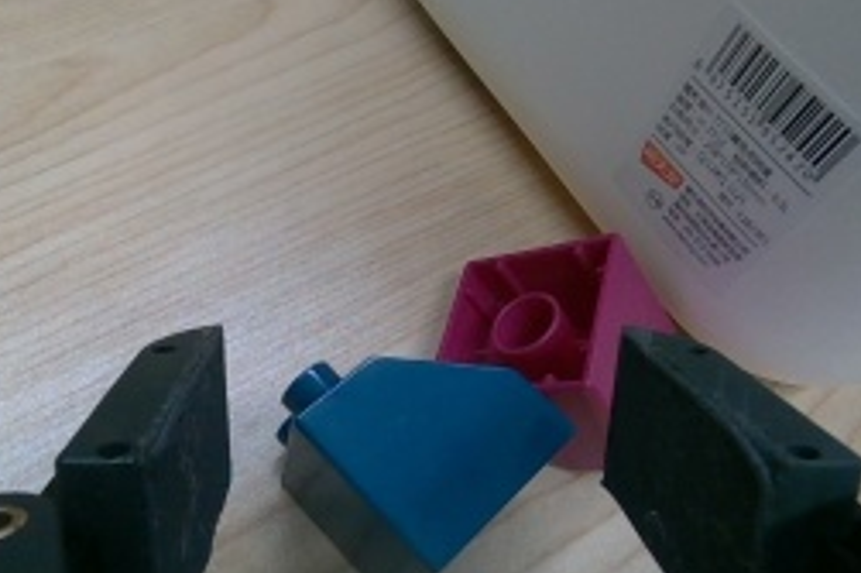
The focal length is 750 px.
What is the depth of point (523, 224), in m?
0.165
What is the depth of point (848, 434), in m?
0.154
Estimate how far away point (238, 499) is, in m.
0.130
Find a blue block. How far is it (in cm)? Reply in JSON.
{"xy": [420, 437], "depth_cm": 10.6}
